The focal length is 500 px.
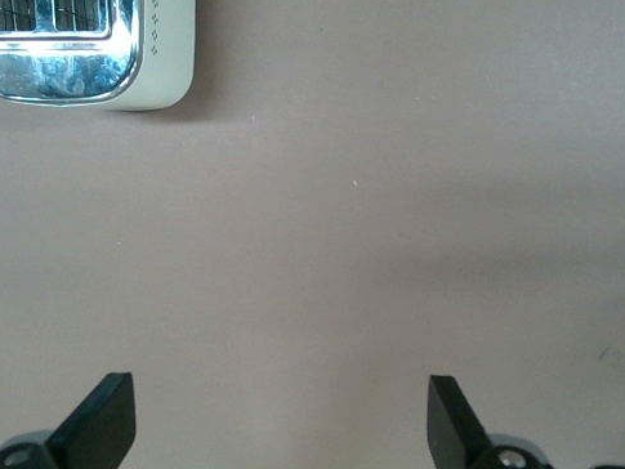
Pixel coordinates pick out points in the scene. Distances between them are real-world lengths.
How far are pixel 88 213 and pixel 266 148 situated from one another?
9.19 inches

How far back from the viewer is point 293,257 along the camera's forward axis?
0.607m

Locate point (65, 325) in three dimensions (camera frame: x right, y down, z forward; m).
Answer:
(-0.317, 0.116, 0.640)

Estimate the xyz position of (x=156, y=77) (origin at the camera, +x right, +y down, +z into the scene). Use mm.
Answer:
(-142, -142, 448)

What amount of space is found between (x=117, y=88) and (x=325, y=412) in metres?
0.462

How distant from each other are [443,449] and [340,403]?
535mm

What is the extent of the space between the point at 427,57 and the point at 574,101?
0.173 metres

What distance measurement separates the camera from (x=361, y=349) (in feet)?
2.065

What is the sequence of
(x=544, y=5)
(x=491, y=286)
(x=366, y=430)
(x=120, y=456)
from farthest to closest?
(x=366, y=430) > (x=491, y=286) > (x=544, y=5) > (x=120, y=456)

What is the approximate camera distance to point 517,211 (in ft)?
1.913

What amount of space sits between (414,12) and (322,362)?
1.407ft

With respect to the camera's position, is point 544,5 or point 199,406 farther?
point 199,406

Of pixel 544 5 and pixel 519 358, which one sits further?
pixel 519 358

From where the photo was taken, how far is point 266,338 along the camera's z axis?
2.074ft

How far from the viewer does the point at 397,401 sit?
0.642 meters

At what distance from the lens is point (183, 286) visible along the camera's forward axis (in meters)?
0.622

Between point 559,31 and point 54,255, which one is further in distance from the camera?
point 54,255

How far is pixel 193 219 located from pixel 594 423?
564 mm

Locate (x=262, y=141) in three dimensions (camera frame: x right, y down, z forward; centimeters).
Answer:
(-5.9, -10.9, 57.9)

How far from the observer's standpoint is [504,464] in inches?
4.19

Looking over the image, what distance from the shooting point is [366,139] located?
57.3 centimetres

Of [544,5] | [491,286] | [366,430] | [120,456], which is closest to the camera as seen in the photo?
[120,456]

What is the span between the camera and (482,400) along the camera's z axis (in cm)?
63.7
